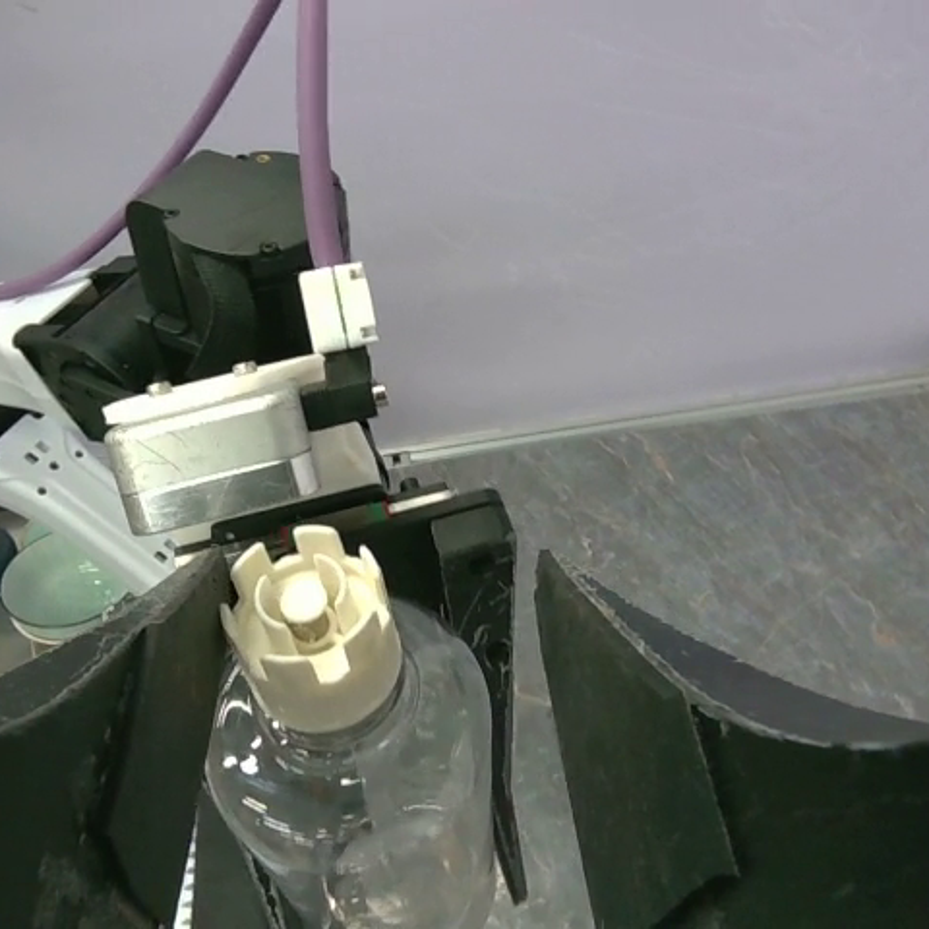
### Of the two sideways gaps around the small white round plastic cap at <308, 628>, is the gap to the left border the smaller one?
Yes

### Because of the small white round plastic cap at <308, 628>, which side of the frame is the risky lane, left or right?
Left

